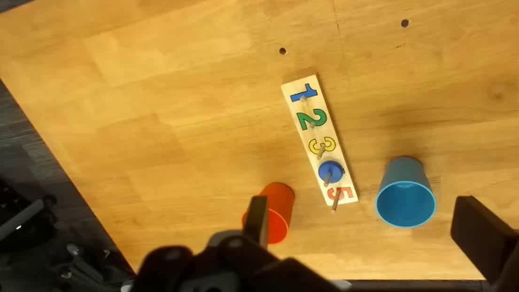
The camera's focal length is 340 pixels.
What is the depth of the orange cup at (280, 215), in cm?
56.5
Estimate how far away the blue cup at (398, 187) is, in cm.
47.3
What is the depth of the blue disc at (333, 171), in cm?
52.4
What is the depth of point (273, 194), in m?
0.552
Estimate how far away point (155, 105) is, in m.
0.564
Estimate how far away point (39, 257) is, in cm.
218.6
